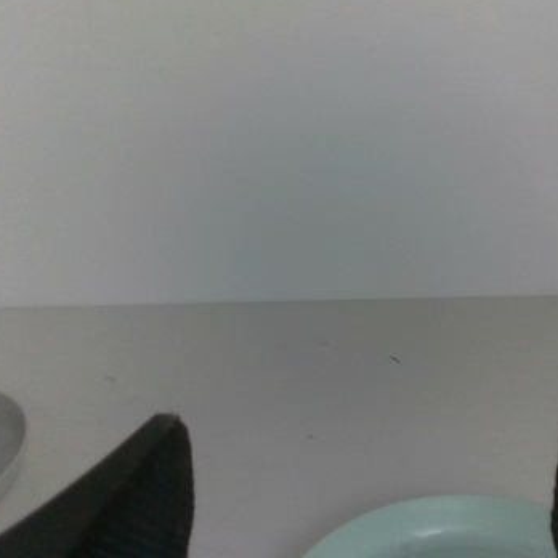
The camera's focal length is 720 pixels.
To point right at the pale mint green bowl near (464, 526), the image-frame shift for the gripper is down.
Along the gripper's pointing direction, the pale mint green bowl lies ahead of the fingertips by 198 mm.
Measured against the claw, the pale mint green bowl lies right.
